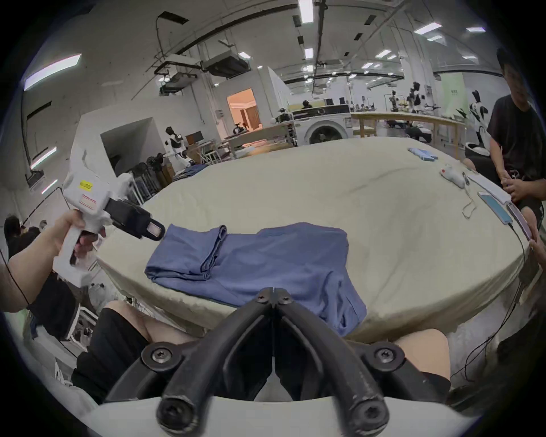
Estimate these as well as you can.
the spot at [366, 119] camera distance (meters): 1.25
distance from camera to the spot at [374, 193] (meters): 0.36
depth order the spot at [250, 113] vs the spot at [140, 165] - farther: spot at [250, 113]
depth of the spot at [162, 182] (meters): 4.17
